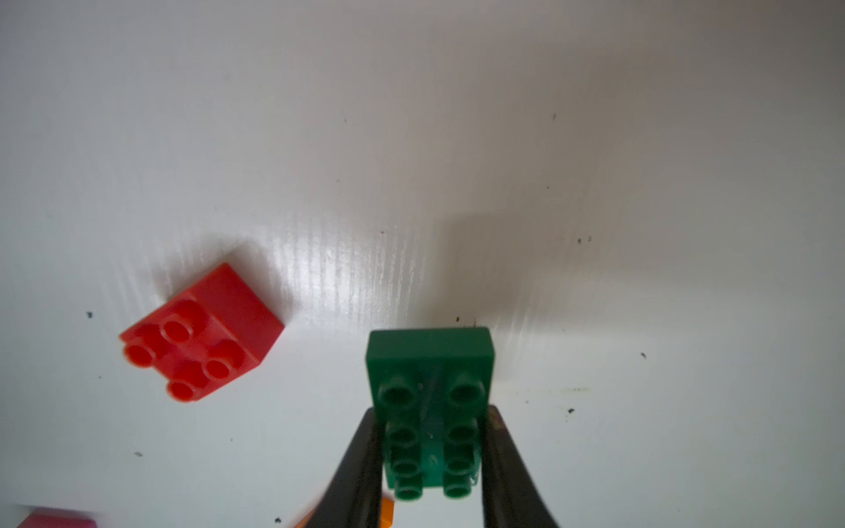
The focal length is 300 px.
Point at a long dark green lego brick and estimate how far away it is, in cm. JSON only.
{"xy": [429, 367], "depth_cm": 7.5}
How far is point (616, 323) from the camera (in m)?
0.128
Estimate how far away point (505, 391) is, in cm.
13.7
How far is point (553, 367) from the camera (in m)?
0.135
